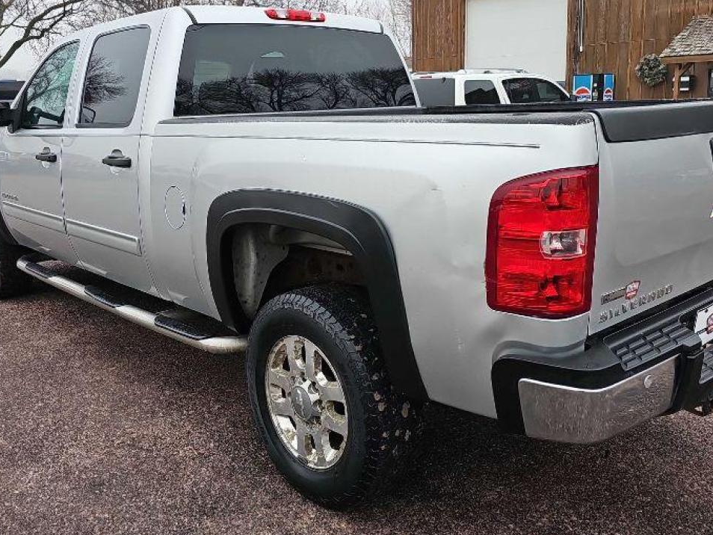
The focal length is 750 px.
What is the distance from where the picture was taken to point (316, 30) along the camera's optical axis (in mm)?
4080

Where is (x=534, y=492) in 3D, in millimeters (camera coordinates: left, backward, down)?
(-709, -2981, 894)

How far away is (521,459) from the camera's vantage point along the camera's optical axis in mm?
3235

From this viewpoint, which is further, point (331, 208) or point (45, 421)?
point (45, 421)

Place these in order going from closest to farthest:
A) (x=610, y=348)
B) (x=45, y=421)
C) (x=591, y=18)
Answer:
(x=610, y=348) → (x=45, y=421) → (x=591, y=18)

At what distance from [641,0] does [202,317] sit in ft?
62.6

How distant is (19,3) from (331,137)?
3597 centimetres

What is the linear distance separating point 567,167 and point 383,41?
107 inches

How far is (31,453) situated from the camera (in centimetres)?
342

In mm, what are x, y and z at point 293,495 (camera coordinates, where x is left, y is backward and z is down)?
(248, -3010, 901)

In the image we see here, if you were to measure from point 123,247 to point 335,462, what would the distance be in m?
1.70

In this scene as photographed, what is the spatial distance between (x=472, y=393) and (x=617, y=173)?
78 cm

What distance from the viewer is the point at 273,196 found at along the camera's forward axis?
2.76 meters

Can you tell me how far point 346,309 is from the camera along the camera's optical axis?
2.66m

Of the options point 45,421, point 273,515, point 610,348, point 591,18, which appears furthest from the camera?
point 591,18

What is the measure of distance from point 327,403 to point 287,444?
342 millimetres

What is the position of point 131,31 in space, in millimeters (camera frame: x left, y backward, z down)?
(1153, -3881, -1214)

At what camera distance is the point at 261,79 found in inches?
151

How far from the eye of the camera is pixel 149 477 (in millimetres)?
3184

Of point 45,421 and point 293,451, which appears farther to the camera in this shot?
point 45,421

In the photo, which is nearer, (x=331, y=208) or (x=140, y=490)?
(x=331, y=208)

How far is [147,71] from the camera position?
361cm

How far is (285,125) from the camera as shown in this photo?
2809 millimetres
